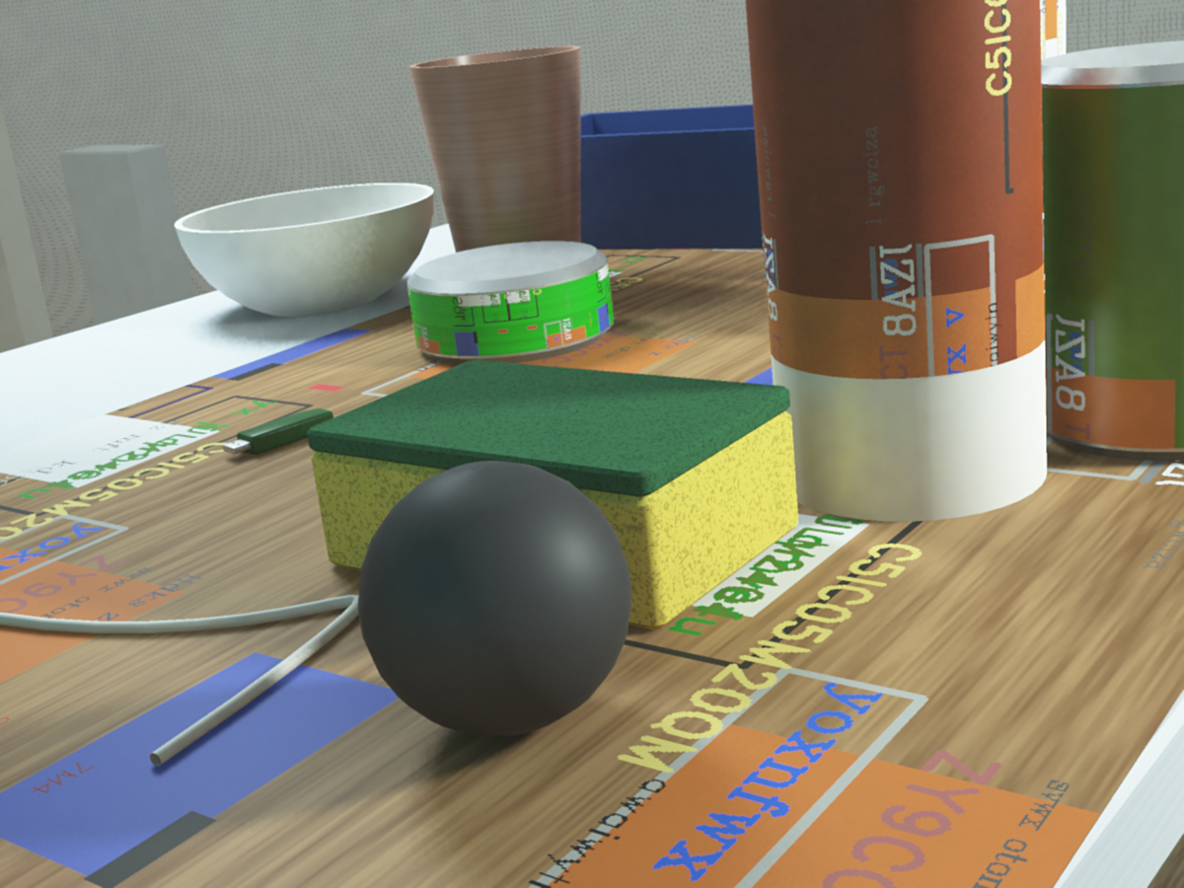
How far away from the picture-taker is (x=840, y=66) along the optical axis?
14.57 inches

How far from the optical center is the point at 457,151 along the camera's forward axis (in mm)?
694

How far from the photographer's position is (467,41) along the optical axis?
3377mm

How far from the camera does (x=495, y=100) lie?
0.678 m

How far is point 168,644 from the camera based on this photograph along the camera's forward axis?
377mm

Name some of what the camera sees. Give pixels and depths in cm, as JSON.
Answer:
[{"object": "bowl", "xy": [310, 253], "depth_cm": 69.6}, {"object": "can", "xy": [511, 302], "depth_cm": 59.5}]

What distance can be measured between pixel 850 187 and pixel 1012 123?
0.044m

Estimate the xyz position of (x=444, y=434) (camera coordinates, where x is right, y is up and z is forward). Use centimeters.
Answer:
(-3.8, 0.2, 38.6)

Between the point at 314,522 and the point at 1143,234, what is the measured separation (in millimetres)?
250

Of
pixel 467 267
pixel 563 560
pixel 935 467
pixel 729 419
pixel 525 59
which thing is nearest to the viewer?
pixel 563 560

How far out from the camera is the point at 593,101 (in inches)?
130.77

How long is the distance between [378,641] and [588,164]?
0.547 metres

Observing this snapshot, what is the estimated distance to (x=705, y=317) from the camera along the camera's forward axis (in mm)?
647

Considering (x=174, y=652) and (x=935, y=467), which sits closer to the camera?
(x=174, y=652)

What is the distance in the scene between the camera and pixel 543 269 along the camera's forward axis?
1.983ft

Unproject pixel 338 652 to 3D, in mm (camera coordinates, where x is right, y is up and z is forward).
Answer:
(-61, -50, 362)

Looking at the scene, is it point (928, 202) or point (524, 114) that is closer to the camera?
point (928, 202)

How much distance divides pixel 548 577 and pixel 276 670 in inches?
3.70
